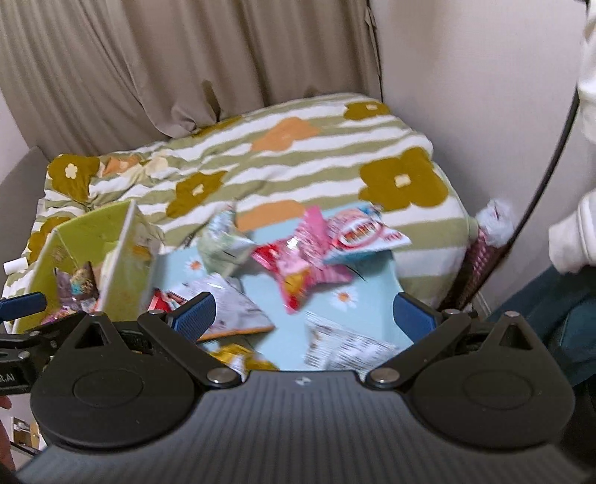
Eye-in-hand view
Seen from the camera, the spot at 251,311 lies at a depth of 346 mm.
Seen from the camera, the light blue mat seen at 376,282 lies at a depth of 383 mm.
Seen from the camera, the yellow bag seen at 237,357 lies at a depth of 263 mm.
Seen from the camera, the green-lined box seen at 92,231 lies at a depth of 460 mm.
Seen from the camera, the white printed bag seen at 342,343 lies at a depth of 264 mm.
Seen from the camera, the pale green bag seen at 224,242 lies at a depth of 394 mm.
